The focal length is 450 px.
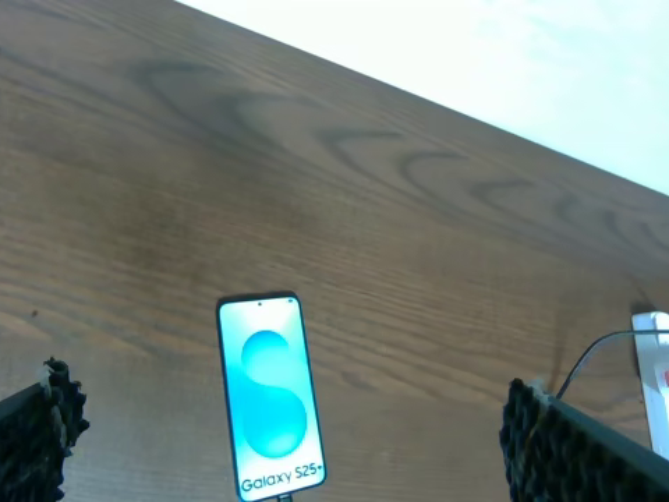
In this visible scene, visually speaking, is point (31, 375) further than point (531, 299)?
No

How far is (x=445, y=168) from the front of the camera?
0.55 m

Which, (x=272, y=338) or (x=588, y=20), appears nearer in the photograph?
(x=272, y=338)

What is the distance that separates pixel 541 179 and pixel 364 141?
26.6 centimetres

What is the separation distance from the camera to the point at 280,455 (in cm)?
36.1

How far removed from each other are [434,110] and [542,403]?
52.6cm

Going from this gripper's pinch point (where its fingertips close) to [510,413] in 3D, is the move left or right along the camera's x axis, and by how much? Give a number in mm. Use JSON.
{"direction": "right", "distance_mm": 45}

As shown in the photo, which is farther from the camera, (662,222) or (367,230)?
(662,222)

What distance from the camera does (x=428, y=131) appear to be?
0.55 metres

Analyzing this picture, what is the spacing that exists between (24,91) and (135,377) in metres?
0.26

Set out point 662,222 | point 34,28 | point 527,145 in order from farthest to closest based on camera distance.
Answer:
point 662,222
point 527,145
point 34,28

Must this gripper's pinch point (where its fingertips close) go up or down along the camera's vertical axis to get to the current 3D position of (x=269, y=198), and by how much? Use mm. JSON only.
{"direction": "up", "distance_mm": 84}

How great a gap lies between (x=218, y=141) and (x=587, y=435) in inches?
15.83

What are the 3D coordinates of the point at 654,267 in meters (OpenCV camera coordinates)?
(0.446, 0.022, 0.671)

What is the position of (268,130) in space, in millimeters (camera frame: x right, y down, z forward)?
(-67, -121, 452)

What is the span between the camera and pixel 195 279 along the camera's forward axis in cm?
37.7

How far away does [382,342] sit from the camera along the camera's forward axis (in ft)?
1.44

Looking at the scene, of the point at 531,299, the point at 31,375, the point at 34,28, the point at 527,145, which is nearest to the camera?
the point at 31,375

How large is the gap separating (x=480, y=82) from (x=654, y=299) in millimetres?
387

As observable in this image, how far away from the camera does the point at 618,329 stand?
0.60 m

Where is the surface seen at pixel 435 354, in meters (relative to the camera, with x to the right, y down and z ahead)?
(0.100, 0.104, 0.463)

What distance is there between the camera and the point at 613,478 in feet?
0.22

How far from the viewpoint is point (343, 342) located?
42.1 cm

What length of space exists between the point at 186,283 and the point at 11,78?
0.741 ft

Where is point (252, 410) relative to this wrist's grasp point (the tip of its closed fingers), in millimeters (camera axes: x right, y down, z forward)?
(-57, 95, 266)

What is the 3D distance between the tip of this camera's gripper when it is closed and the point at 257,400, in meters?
0.29

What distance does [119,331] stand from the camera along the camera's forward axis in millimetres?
338
